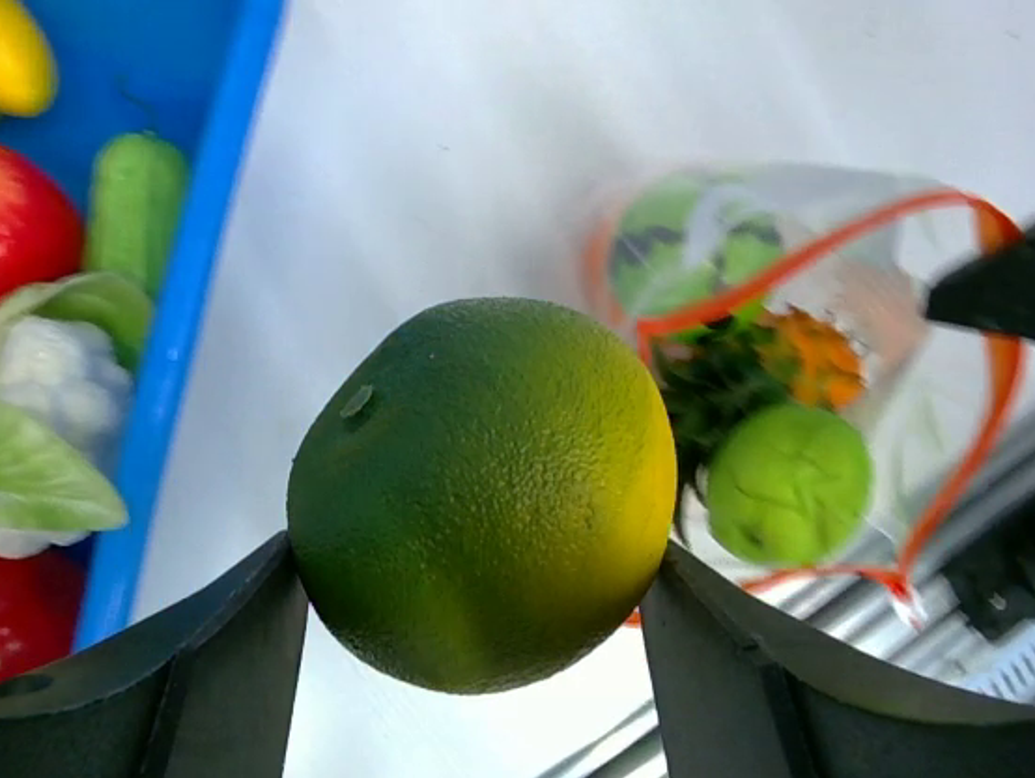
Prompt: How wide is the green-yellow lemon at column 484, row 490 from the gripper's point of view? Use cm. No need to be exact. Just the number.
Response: 7

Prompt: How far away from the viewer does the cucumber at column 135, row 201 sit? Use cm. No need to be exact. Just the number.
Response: 35

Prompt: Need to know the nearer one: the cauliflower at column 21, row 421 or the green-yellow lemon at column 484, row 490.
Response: green-yellow lemon

